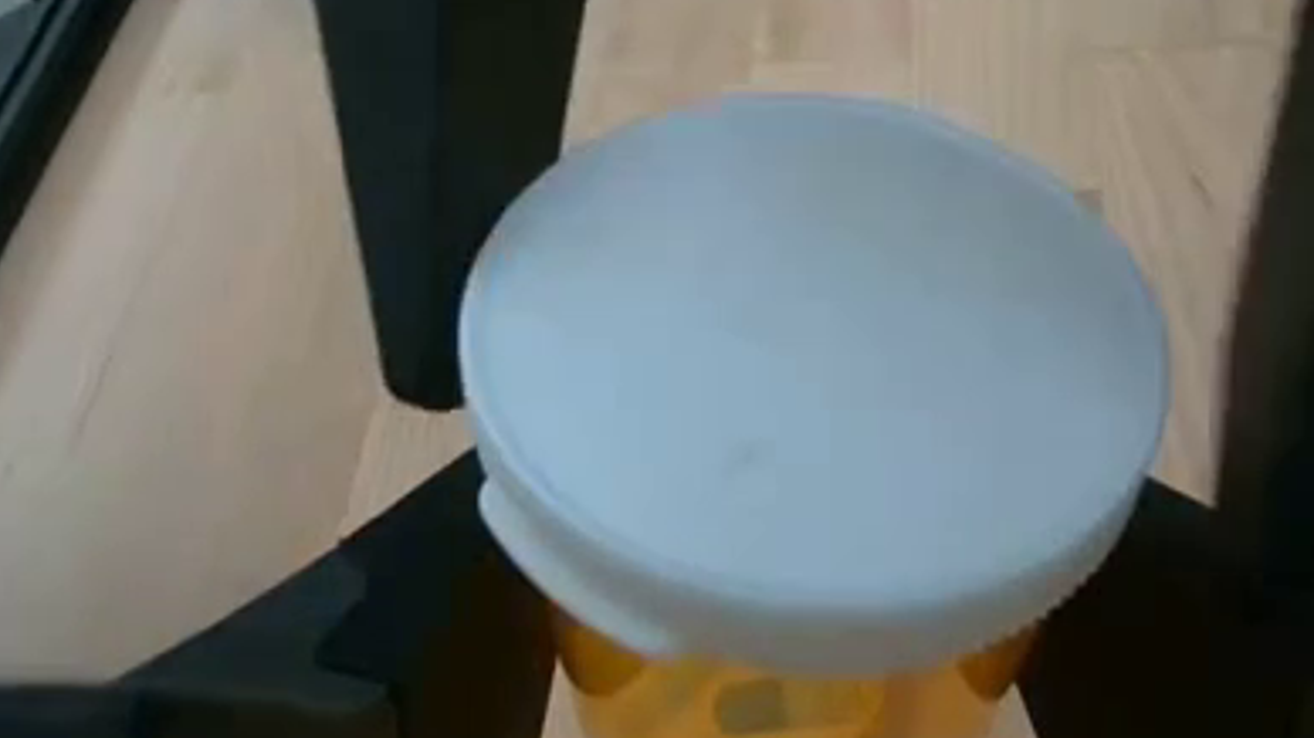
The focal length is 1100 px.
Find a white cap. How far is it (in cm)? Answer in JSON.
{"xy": [814, 333], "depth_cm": 6.9}
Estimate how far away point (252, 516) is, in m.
0.288
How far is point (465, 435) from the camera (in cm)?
28.5
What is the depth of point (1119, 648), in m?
0.077
